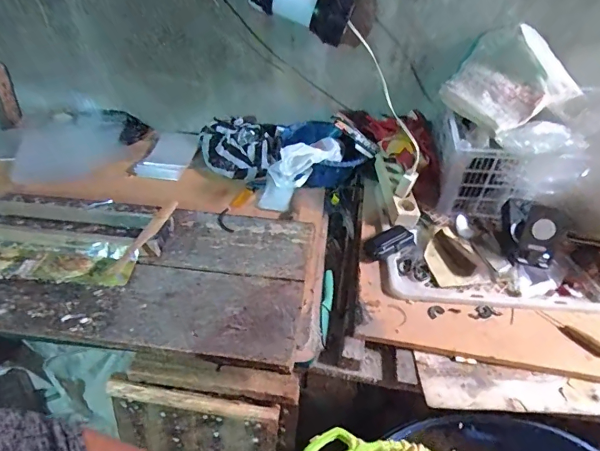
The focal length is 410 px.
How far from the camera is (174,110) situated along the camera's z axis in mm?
1481

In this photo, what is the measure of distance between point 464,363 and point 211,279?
18.85 inches

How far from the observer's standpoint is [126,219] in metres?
0.87

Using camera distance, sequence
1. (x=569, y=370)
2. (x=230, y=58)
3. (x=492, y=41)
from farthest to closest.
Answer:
(x=230, y=58)
(x=492, y=41)
(x=569, y=370)

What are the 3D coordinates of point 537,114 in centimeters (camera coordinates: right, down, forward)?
(51.3, -24.0, 89.3)

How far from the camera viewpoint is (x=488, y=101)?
0.92m

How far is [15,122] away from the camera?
1.25m

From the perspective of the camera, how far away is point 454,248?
87.1 cm

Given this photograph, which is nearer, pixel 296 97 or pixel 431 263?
pixel 431 263

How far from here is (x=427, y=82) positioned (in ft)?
3.48

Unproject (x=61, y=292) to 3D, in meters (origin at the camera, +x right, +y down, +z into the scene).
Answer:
(-0.437, 0.123, 0.757)

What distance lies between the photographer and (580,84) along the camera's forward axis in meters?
1.02

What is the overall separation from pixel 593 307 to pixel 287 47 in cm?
89.7

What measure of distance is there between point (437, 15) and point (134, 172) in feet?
2.77

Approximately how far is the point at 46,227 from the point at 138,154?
42.9cm

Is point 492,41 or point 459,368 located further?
point 492,41

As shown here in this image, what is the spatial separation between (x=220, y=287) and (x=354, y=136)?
519 millimetres

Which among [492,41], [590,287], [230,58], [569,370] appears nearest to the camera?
[569,370]

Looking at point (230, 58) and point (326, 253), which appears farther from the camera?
point (230, 58)

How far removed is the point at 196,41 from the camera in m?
1.22

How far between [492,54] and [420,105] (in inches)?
7.91

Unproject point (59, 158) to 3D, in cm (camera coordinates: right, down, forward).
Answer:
(-75.7, -21.0, 130.3)

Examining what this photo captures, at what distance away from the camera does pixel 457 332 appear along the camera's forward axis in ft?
2.45
